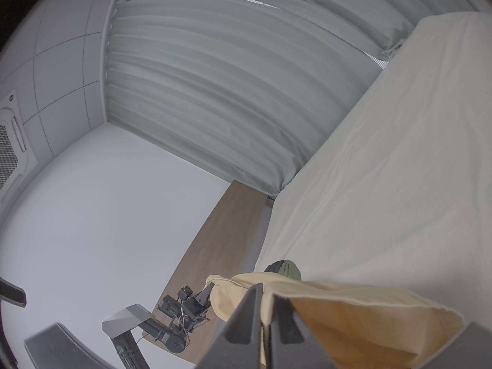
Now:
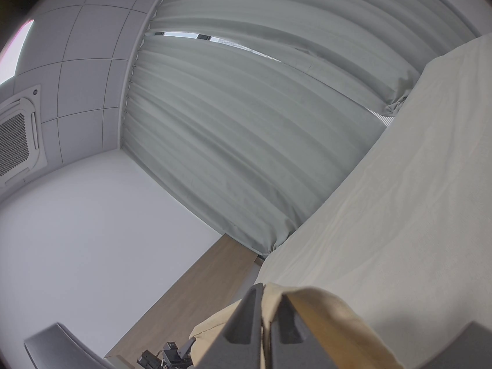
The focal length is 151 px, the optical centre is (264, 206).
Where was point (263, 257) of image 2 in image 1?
[273, 198]
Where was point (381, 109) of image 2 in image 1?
[378, 54]
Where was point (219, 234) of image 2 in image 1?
[227, 182]
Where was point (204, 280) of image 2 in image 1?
[224, 223]
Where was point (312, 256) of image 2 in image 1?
[327, 178]
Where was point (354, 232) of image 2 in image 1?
[362, 151]
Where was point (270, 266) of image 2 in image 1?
[283, 201]
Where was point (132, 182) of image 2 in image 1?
[130, 150]
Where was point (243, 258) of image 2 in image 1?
[255, 200]
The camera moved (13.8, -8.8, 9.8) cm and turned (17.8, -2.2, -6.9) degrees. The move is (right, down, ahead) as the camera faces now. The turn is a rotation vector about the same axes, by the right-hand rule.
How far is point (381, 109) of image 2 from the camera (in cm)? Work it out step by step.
In image 1: (378, 54)
Lens distortion: too large to triangulate
Depth ~ 63.3 cm
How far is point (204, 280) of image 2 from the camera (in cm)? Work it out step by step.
In image 1: (224, 223)
Lens distortion: too large to triangulate
Depth ~ 103.2 cm
